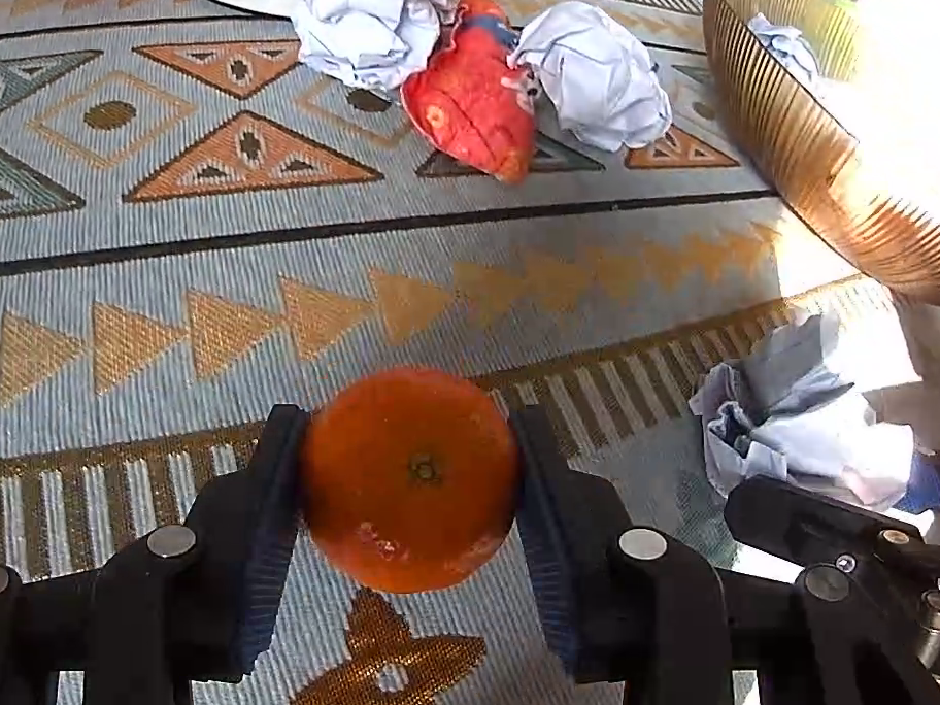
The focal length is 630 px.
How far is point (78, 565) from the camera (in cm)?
11.3
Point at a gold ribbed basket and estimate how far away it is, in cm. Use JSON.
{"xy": [808, 155], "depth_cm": 22.3}
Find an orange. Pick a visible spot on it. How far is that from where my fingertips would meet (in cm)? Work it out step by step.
Where the fingertips would meet: pixel (401, 424), depth ≈ 13.1 cm
Orange: pixel (412, 457), depth ≈ 9.6 cm
Forward = object depth − fingertip depth = 9.6 − 13.1 = -3.5 cm
Right of the fingertips ≈ 0.2 cm
Down from the fingertips ≈ -0.4 cm
Straight-line distance = √(forward² + right² + down²) = √((-3.5)² + 0.2² + (-0.4)²) = 3.5 cm
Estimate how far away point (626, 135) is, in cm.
24.3
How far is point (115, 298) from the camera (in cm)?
16.0
